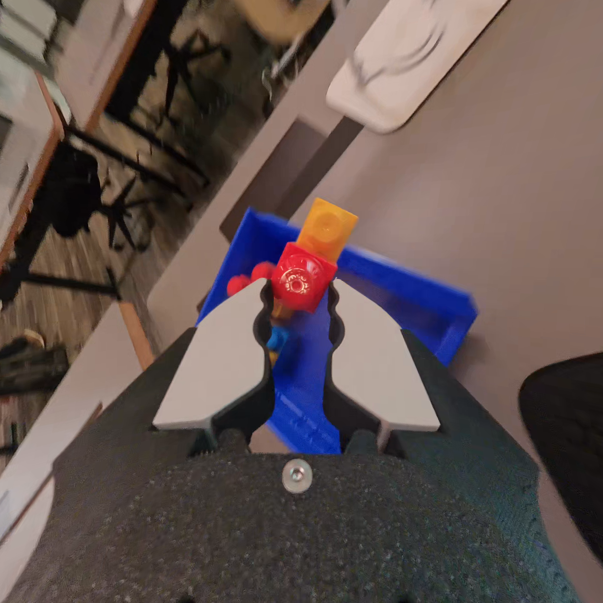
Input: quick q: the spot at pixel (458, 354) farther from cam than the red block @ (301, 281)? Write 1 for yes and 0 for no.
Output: 1
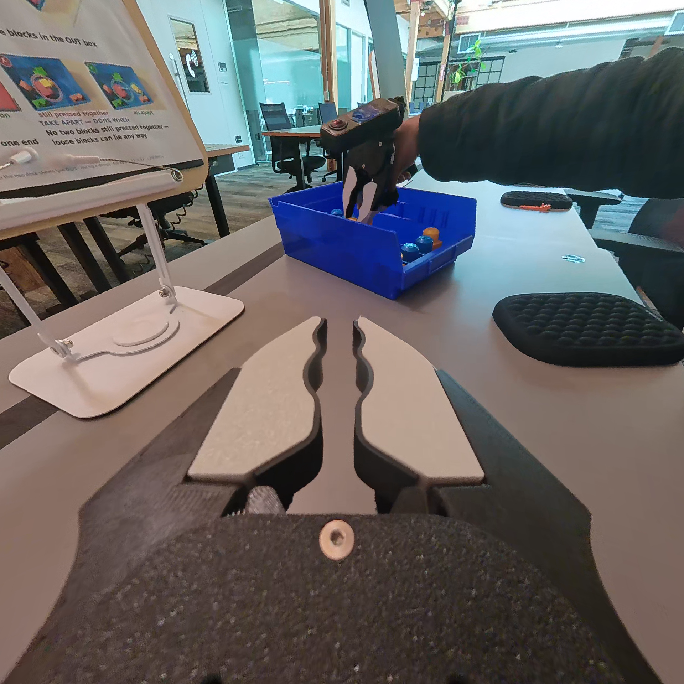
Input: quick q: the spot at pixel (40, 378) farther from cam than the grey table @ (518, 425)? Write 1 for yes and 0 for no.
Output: 1
